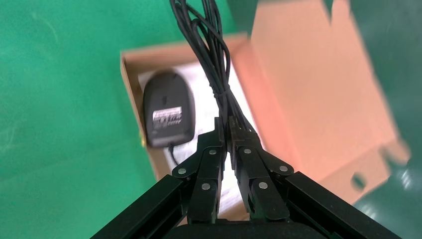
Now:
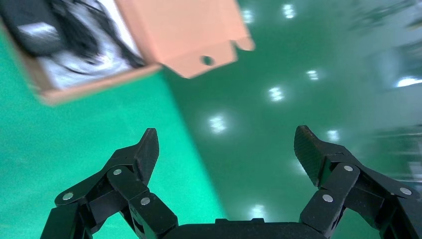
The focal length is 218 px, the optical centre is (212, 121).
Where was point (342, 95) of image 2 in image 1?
out of view
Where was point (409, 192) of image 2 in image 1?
on the gripper
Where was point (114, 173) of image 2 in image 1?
on the gripper
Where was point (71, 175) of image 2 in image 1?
out of view
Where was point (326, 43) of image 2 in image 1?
out of view
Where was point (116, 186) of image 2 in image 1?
on the gripper
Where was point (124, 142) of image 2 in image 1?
out of view
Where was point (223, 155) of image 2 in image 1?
out of view
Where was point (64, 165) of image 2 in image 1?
out of view
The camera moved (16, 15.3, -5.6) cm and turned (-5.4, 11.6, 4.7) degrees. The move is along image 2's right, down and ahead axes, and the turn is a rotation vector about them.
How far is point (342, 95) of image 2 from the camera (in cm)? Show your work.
Same point in image 1: out of view, so can't triangulate
Estimated depth: about 66.0 cm
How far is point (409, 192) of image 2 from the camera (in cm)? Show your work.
Same point in image 1: it moves with the camera, so can't triangulate
Estimated depth: about 8.7 cm
